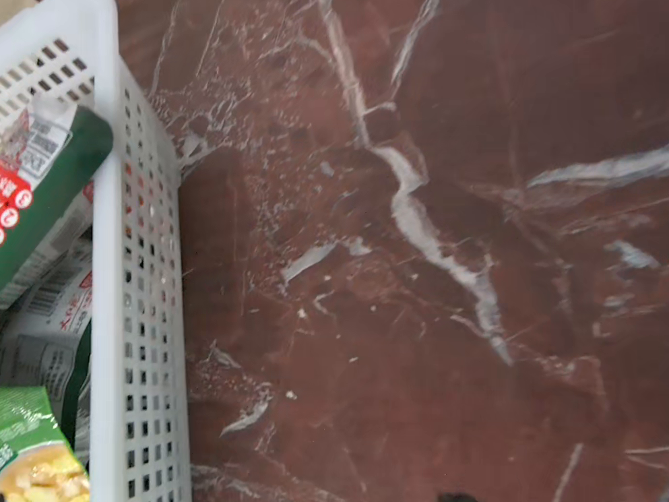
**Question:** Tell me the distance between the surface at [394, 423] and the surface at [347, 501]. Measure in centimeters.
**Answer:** 4 cm.

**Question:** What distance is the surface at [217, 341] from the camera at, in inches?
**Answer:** 10 in.

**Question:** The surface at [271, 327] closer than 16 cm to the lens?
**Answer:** No.

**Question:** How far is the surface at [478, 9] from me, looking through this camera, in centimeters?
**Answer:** 26 cm.

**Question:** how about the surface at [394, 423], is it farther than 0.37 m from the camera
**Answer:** No.

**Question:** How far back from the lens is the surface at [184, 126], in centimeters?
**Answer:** 30 cm.

